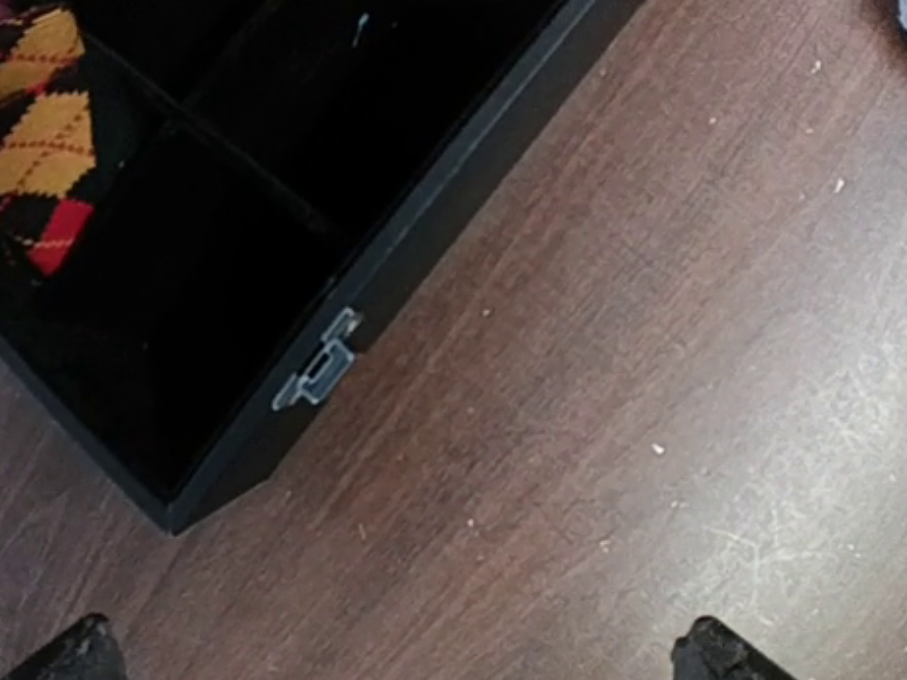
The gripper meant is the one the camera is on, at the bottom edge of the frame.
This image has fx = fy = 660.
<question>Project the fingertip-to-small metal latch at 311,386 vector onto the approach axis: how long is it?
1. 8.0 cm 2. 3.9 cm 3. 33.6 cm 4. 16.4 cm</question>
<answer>1. 8.0 cm</answer>
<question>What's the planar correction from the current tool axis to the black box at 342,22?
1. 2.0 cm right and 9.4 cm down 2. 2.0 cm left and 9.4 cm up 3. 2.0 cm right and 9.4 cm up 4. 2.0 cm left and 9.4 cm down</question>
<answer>2. 2.0 cm left and 9.4 cm up</answer>
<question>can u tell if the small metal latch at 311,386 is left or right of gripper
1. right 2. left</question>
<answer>2. left</answer>
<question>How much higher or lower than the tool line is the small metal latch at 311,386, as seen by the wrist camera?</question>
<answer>0.4 cm up</answer>
